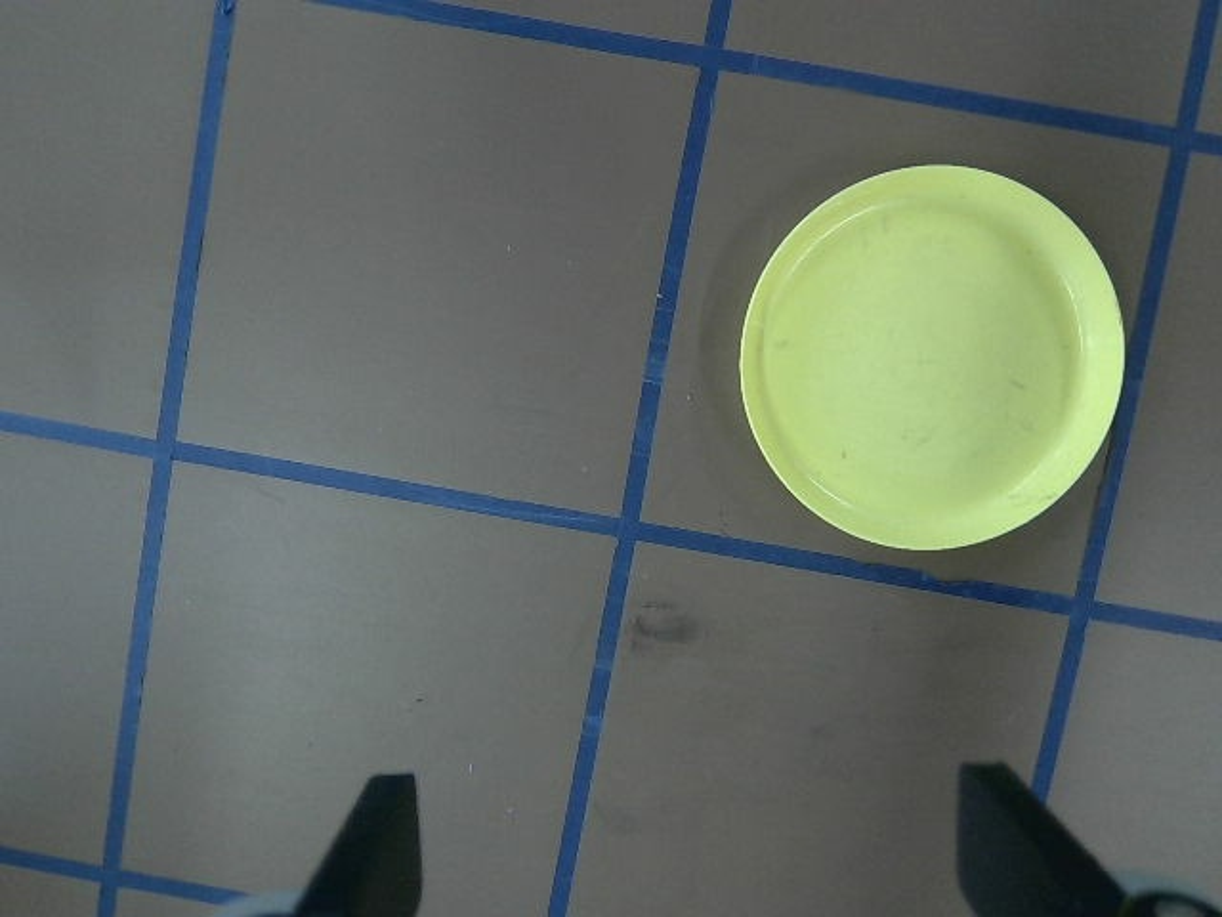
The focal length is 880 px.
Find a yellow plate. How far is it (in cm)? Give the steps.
Pixel: (930, 363)
Edge pixels: (741, 357), (1123, 357)
Apparent size = 1123 - 741 = 382 px
Physical size ≈ 18.3 cm
Depth = focal length × physical size / apparent size = 880 × 18.3 / 382 = 42.2 cm
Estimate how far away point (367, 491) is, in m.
0.452
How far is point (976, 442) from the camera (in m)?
0.439
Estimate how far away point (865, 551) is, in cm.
44.9
